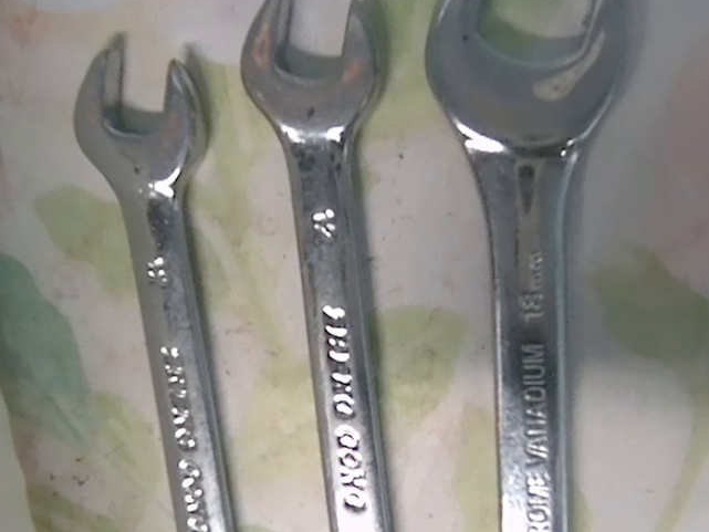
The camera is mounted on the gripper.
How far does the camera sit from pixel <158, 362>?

6.4 in.

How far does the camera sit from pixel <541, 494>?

5.8 in.

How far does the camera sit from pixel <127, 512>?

6.7 in.

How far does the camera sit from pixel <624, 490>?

5.7 in.

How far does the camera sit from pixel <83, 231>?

6.5 in.

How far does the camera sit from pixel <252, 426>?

6.4 in.

